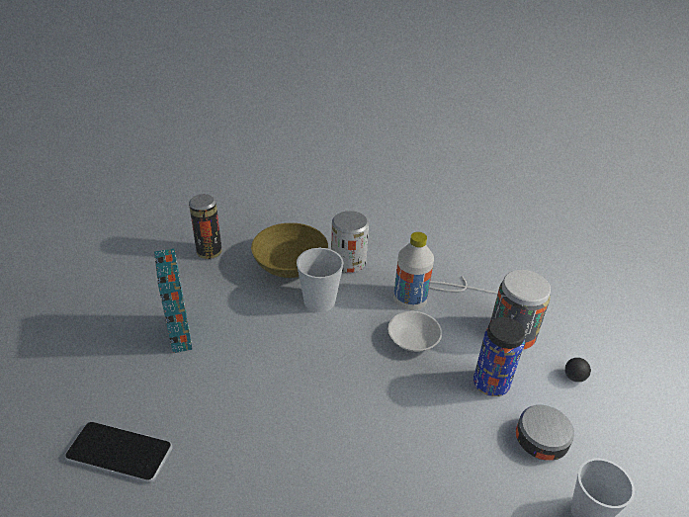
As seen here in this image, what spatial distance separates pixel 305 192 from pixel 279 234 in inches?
8.50

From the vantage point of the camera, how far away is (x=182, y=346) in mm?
1095

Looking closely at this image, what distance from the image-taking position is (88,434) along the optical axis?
0.959m

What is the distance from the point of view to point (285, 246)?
4.342 ft

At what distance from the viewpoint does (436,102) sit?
1.901 meters

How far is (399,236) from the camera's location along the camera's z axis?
1.380m

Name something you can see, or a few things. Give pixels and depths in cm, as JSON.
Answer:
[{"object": "cup", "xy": [603, 489], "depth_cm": 89.1}, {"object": "box", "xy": [172, 300], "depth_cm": 102.2}, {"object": "bowl", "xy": [414, 331], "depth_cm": 115.4}]

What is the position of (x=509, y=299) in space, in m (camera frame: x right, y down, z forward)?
(0.286, 0.070, 1.072)

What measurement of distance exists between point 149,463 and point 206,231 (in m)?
0.482

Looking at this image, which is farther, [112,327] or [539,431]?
[112,327]

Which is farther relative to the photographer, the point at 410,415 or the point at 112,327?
the point at 112,327

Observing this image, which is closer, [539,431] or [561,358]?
[539,431]

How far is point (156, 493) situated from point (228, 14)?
2.010 metres

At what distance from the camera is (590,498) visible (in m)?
0.824

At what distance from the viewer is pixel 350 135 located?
5.649ft

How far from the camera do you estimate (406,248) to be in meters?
1.144

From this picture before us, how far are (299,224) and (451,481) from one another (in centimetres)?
62.1

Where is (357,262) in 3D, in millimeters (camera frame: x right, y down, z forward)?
(26, 8, 1262)
